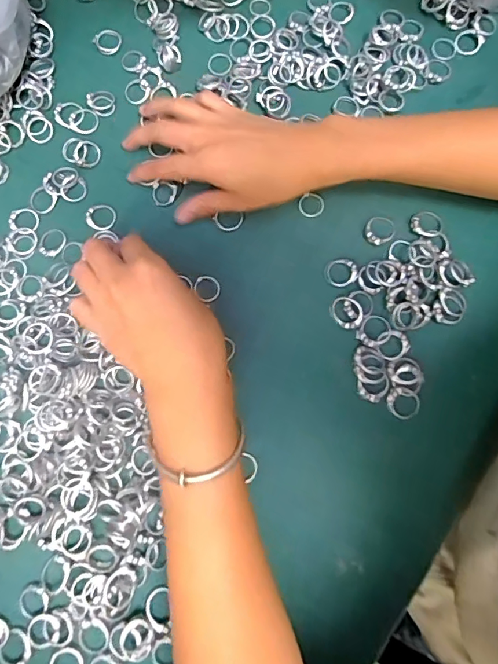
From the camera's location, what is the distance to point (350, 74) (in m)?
0.354

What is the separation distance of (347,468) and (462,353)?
117 millimetres

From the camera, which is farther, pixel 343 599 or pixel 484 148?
pixel 343 599

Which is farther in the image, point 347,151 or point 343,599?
point 343,599

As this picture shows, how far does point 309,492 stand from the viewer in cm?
36.5

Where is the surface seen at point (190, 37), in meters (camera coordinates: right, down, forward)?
(-0.049, -0.253, 0.345)

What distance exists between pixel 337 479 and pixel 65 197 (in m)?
0.289

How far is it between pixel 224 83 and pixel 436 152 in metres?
0.174

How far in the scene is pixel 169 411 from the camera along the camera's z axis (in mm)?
282

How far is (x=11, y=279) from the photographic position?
340 millimetres

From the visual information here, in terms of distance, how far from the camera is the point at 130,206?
0.346m

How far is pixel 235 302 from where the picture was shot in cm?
35.7

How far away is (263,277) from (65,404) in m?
0.169

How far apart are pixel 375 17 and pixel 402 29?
0.025m

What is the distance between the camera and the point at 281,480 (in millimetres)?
362

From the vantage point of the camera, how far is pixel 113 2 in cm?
34.3

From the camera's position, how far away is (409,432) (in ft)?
1.198

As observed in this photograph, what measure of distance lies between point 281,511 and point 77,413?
0.156 m

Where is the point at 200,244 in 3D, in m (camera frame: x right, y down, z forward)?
(-0.038, -0.073, 0.349)

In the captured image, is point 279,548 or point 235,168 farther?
point 279,548

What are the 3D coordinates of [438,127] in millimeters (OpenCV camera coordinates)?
(124, -139, 294)
